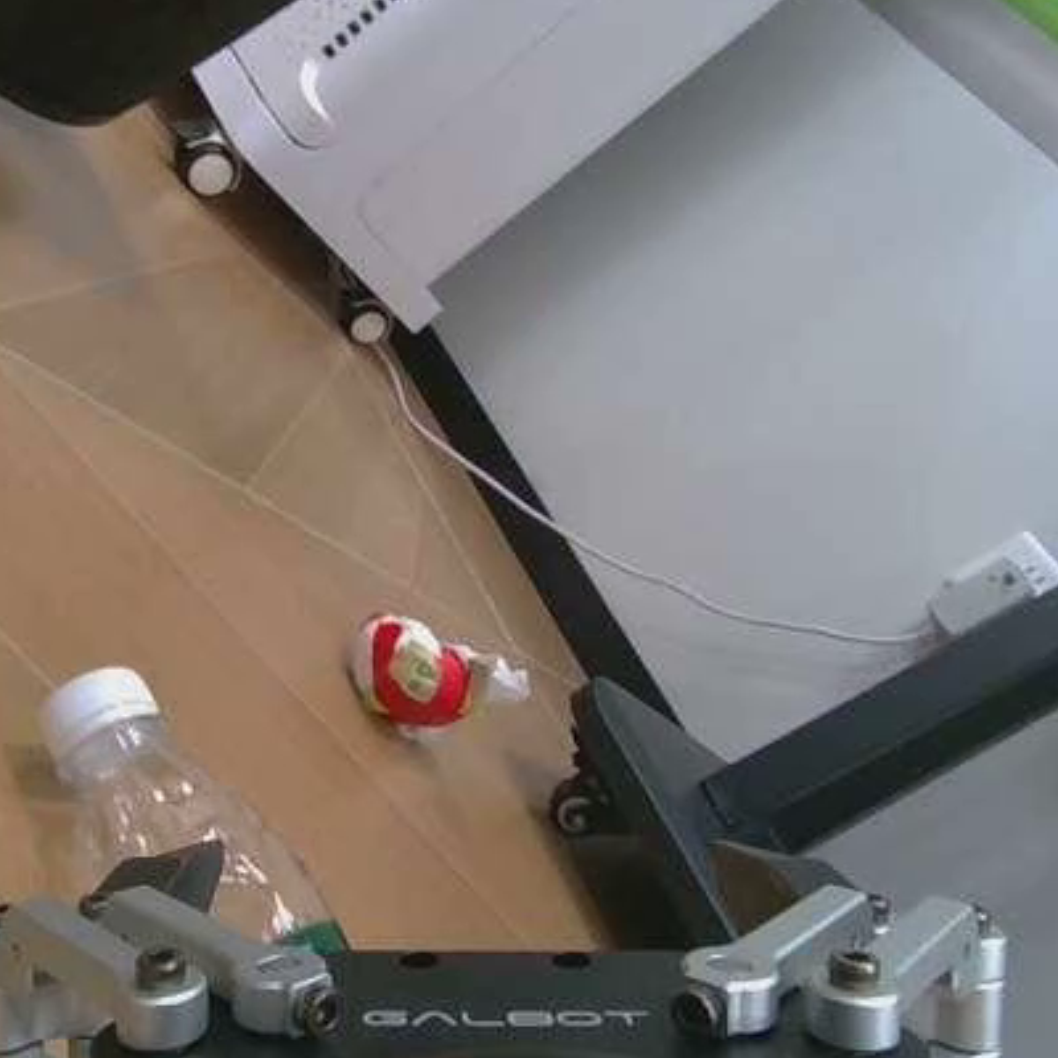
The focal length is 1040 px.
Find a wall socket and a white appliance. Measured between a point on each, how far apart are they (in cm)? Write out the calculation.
Wall socket: at (1017, 575), depth: about 92.0 cm
White appliance: at (411, 112), depth: about 91.2 cm
Difference across the image: about 68.3 cm
Depth difference = 92.0 - 91.2 = 0.8 cm
Straight-line distance = sqrt(difference across the image^2 + depth difference^2) = sqrt(68.3^2 + 0.8^2) = 68.3 cm
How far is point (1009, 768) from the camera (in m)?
0.909
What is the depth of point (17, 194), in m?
0.559
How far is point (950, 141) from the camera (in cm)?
107.8
